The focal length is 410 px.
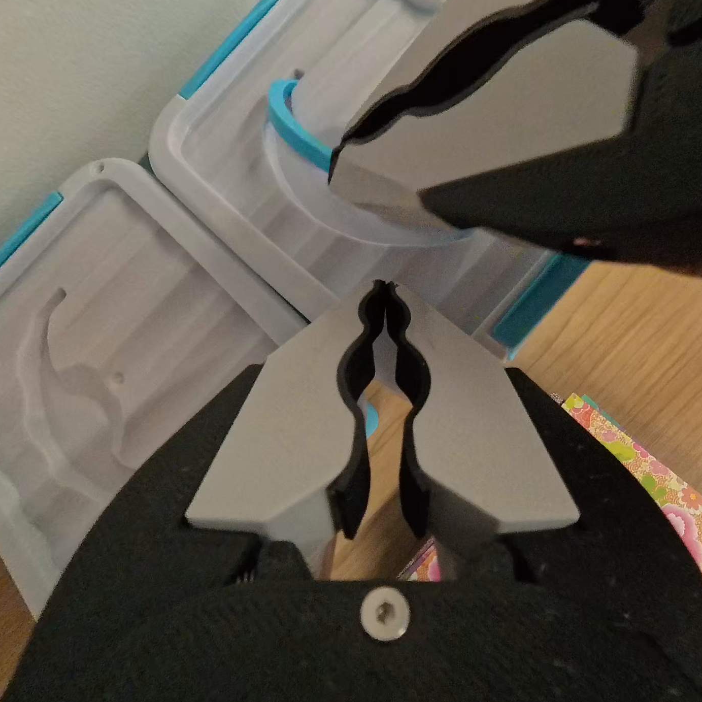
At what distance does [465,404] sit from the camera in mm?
86

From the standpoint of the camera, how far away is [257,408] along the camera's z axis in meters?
0.09

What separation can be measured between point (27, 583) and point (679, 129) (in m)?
0.24

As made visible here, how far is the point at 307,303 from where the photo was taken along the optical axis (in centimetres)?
15.9

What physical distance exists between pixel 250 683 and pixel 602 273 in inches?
9.81

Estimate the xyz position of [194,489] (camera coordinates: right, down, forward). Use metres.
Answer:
(-0.026, 0.023, 0.074)

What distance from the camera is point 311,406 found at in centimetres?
8.8

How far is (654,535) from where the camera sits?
5.9 cm

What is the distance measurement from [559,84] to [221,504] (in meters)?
0.09

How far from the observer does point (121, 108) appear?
228 millimetres

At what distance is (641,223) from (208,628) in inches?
2.89

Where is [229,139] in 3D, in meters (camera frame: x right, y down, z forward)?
(-0.054, -0.099, 0.193)

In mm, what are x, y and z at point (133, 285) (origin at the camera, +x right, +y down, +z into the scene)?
(-97, -31, 197)

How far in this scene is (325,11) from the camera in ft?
0.62

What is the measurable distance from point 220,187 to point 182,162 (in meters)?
0.02

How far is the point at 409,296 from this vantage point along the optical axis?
4.85 inches

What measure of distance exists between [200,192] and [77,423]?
0.11 meters

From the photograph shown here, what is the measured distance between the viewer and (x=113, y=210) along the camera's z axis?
20.8 cm
